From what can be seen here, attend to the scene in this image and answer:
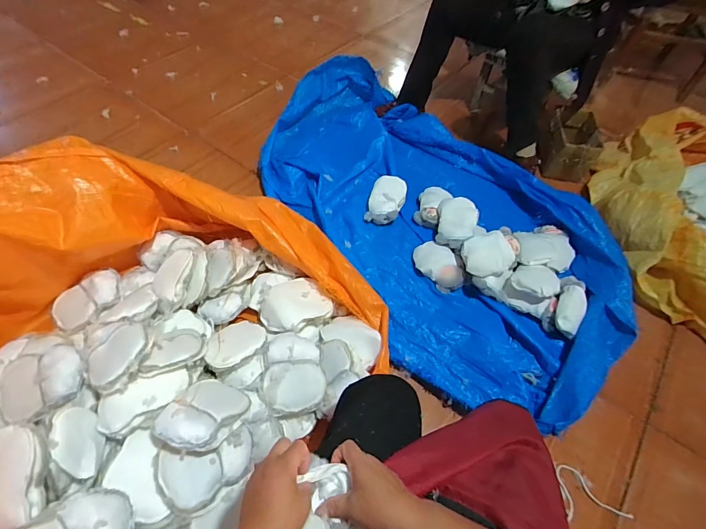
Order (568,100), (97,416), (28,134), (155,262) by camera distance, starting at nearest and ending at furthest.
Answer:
(97,416) → (155,262) → (568,100) → (28,134)

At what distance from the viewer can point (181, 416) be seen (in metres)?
0.663

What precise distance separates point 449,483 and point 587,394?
1.666ft

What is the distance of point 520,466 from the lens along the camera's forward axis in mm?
563

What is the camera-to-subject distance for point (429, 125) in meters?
1.364

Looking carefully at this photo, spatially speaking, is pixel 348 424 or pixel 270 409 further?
pixel 270 409

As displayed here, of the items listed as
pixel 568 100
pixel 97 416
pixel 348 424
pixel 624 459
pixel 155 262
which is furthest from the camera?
pixel 568 100

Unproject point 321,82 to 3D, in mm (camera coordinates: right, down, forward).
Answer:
(-129, -733, 1455)

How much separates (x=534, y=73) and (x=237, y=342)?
1215 mm

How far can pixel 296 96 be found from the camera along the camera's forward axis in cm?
140.6

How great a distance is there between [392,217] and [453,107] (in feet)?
2.211

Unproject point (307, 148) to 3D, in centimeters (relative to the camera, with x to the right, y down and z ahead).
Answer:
(-17.3, -44.5, 138.2)

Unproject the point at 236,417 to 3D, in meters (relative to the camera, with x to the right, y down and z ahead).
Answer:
(-0.230, 0.303, 0.715)

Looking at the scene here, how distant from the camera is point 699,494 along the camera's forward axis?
85.4 cm

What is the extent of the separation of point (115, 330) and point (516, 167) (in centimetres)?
123.3

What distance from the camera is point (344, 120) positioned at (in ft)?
4.689

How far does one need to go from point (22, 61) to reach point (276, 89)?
46.94 inches

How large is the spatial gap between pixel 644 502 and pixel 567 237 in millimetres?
695

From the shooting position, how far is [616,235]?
1.140m

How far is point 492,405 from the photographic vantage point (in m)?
0.671

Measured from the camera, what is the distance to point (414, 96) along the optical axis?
54.92 inches

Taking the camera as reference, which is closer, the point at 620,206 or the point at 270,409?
the point at 270,409

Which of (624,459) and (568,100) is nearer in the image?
(624,459)
